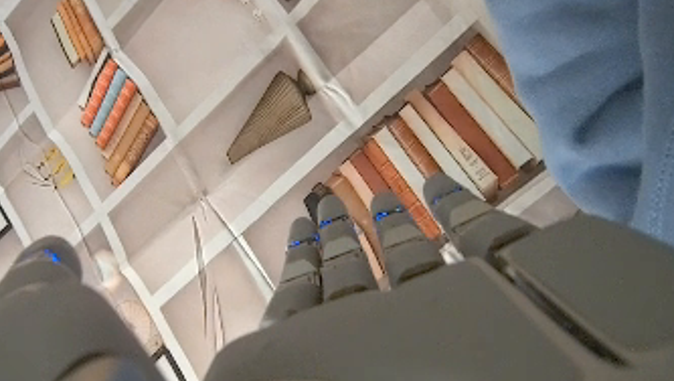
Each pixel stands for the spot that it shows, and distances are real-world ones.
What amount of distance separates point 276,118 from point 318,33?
107 mm

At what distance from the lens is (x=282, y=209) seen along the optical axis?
0.55 metres

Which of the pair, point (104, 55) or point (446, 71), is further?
point (104, 55)

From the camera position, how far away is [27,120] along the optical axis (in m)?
0.64

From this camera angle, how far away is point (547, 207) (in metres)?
0.48

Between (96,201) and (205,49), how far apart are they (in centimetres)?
26.3

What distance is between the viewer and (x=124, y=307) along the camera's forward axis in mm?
599

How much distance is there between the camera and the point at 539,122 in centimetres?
27.5

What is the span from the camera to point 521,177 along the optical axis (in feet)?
1.60

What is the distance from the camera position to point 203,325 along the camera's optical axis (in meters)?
0.57

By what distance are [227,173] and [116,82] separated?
0.730 ft

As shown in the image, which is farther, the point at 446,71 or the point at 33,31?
the point at 33,31

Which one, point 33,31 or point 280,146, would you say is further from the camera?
point 33,31

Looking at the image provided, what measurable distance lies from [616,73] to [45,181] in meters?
0.71

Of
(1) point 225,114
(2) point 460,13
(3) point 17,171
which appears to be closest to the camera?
(2) point 460,13

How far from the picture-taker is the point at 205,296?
57.2 centimetres

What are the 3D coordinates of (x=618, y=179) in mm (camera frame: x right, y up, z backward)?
(137, 6, -254)

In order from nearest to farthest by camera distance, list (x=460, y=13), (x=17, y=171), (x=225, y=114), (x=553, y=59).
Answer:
1. (x=553, y=59)
2. (x=460, y=13)
3. (x=225, y=114)
4. (x=17, y=171)

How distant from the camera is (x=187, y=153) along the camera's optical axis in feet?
1.92

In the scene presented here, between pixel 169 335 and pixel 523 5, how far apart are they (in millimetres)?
534

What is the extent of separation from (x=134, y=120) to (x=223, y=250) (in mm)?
222

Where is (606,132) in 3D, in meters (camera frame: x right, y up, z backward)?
(0.129, 0.027, -0.249)

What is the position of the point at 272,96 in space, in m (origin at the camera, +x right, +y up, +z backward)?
(-0.084, 0.109, -0.558)
